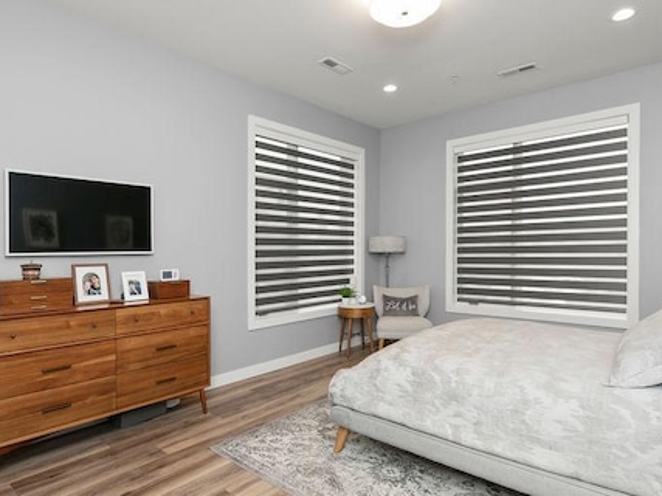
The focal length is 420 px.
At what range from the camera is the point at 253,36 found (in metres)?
3.31

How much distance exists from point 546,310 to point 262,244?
2.94 metres

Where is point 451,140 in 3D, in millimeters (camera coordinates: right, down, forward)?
(1380, -1210, 4935)

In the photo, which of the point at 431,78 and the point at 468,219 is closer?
the point at 431,78

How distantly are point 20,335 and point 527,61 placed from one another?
4.14 m

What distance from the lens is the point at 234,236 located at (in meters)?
3.92

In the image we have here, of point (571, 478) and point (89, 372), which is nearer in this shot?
point (571, 478)

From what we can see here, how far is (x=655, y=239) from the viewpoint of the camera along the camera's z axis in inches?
144

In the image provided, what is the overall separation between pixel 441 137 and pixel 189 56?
9.29ft

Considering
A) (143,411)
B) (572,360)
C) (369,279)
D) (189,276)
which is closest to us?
(572,360)

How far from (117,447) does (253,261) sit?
1.96m

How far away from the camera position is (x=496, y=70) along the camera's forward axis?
3839 mm

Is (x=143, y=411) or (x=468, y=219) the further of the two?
(x=468, y=219)

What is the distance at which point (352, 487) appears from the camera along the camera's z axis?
208 cm

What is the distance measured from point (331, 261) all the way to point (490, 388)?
3.18 metres

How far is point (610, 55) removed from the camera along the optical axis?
140 inches

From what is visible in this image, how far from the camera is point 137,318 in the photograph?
109 inches

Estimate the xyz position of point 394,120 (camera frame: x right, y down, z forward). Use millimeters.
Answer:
(765, -1517, 5227)

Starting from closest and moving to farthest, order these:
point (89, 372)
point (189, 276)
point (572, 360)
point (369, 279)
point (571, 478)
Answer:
point (571, 478) → point (572, 360) → point (89, 372) → point (189, 276) → point (369, 279)

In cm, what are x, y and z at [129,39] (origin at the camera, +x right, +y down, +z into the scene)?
(-149, -153, 328)

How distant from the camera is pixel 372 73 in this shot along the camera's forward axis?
3.91 m

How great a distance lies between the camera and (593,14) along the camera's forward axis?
299 cm

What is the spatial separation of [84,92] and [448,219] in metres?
3.69
